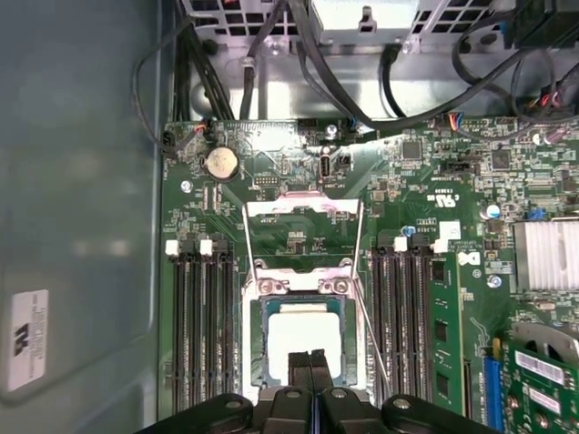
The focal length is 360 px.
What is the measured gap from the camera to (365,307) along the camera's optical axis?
8.78 inches

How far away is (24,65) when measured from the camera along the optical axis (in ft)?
0.39

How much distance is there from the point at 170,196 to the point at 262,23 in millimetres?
129

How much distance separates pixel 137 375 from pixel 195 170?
0.13 meters

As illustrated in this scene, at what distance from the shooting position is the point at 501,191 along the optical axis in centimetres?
23.3

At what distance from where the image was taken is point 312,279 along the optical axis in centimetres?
22.3

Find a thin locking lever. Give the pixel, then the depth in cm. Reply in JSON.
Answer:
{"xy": [379, 356], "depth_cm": 22.0}

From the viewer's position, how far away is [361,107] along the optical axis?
254 millimetres

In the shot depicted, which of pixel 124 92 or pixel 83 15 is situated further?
pixel 124 92

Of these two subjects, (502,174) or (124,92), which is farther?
(502,174)

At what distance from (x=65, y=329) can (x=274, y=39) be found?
0.22 metres

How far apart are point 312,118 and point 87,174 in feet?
0.46

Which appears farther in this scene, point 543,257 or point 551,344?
point 543,257

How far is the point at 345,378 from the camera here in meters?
0.22

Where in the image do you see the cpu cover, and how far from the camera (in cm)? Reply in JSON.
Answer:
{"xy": [303, 206], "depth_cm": 23.2}

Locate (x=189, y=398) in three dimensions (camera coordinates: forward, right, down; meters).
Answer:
(0.218, -0.061, 0.112)

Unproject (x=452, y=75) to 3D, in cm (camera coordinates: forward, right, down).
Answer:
(25.6, 11.6, -10.0)

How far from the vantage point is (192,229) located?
232 mm

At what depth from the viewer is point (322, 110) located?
25.4cm
